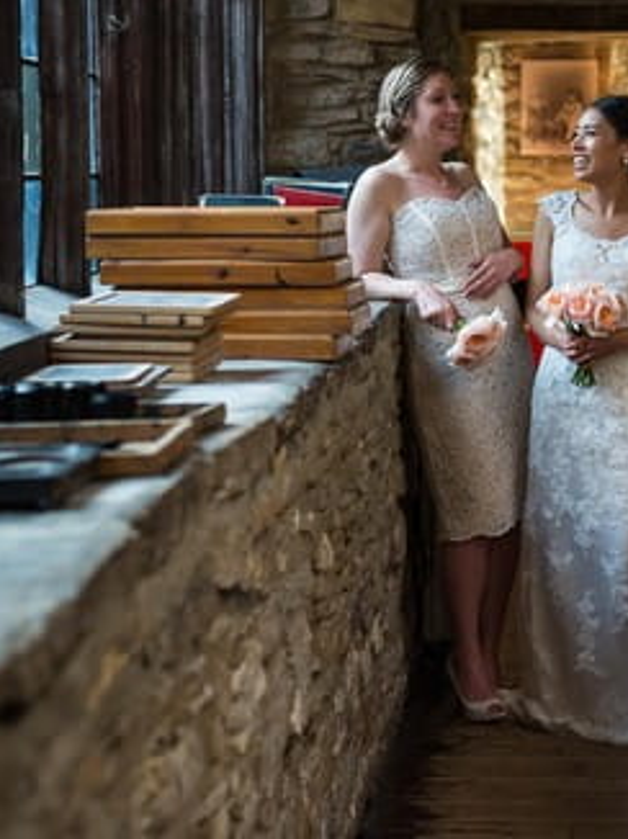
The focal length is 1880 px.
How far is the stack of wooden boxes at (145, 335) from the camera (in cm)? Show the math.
Endpoints: (51, 341), (222, 345)
Physical size ≈ 33.9 cm
Apparent size = √((222 − 51)² + (345 − 341)²) = 171 px
Depth = focal length × physical size / apparent size = 1880 × 33.9 / 171 = 372.7 cm
